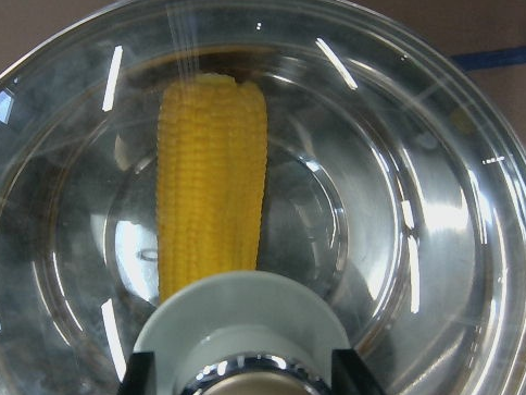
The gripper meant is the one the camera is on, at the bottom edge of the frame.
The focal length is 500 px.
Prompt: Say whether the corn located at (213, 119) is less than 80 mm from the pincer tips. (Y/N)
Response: N

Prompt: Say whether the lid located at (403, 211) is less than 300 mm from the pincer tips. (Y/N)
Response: Y

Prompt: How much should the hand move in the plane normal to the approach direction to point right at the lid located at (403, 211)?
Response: 90 mm right, 38 mm up

